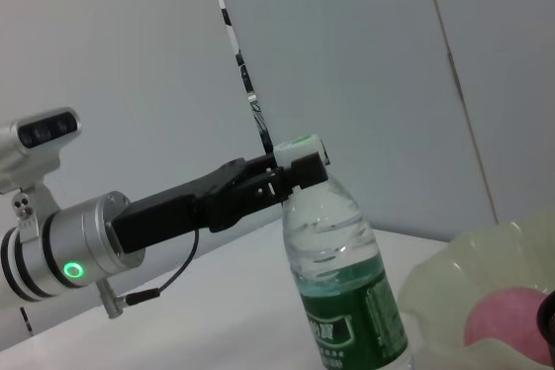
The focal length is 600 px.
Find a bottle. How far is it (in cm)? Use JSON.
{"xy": [334, 258], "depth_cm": 36.7}
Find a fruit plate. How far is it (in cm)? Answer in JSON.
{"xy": [510, 255], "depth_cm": 49.9}
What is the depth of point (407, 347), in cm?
37.9
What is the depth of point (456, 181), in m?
0.628
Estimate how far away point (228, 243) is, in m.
0.916
